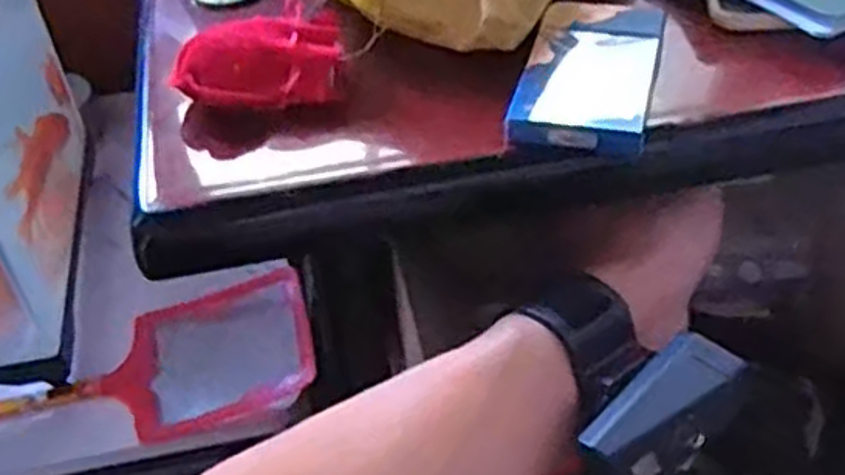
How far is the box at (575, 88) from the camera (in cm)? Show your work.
Opposite edges: (513, 91), (654, 90)
True size ≈ 6.3 cm
Size in the image = √((654 − 513)² + (91 − 90)²) = 141 px
Focal length ≈ 920 px
Depth = focal length × true size / size in the image = 920 × 6.3 / 141 = 41.1 cm
